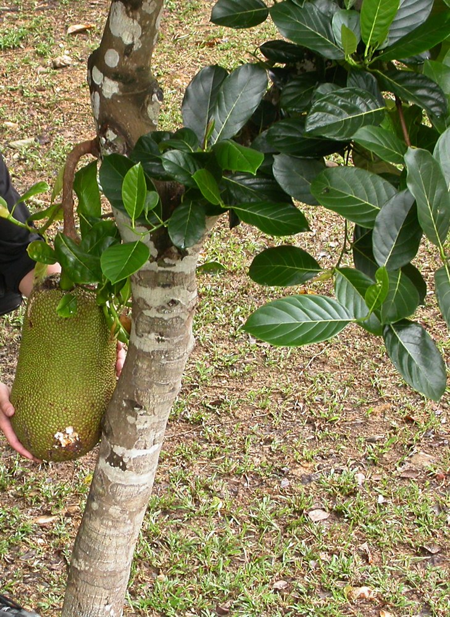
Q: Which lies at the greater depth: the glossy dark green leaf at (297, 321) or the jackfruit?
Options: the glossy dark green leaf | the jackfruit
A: the jackfruit
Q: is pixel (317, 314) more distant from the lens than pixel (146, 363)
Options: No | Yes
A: No
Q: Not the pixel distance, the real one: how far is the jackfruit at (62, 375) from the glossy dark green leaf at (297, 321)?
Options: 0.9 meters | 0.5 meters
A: 0.9 meters
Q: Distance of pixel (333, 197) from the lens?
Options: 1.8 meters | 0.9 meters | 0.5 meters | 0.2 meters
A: 1.8 meters
